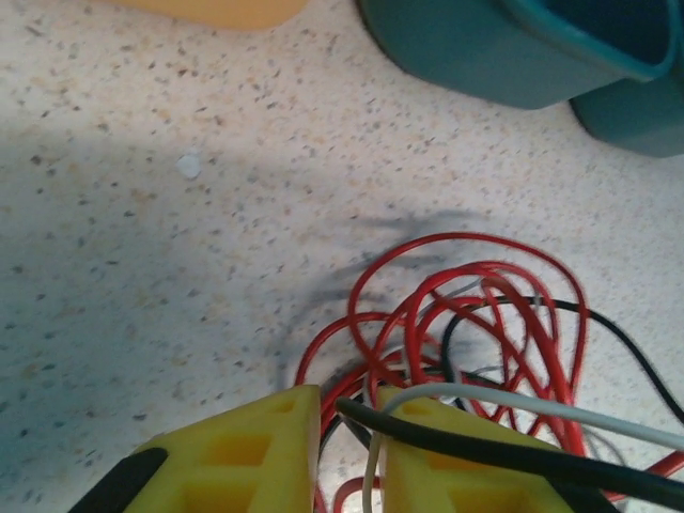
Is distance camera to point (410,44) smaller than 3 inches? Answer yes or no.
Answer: No
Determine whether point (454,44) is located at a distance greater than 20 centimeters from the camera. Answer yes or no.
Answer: No
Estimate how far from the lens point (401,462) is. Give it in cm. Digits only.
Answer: 6.1
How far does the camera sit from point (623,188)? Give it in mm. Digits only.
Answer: 296
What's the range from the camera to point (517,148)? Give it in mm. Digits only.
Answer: 232
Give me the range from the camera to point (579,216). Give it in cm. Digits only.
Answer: 25.7
